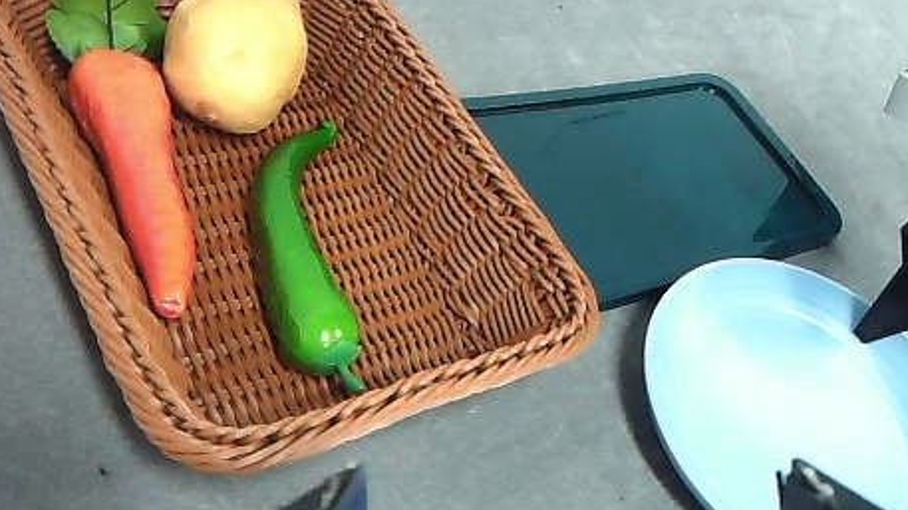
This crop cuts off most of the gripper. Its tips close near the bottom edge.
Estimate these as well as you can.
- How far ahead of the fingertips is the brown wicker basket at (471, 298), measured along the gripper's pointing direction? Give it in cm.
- 29.9 centimeters
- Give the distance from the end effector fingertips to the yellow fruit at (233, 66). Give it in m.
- 0.361 meters
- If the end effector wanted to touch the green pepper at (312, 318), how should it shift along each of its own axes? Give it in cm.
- left by 10.8 centimeters, down by 6.1 centimeters, forward by 23.1 centimeters
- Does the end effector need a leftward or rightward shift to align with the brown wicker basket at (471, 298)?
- left
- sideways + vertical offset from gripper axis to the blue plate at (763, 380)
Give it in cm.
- right by 10.3 centimeters, down by 14.0 centimeters
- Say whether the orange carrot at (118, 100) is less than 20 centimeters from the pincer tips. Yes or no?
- no
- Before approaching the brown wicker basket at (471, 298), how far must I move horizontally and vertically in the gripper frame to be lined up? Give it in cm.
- left by 5.2 centimeters, down by 7.7 centimeters
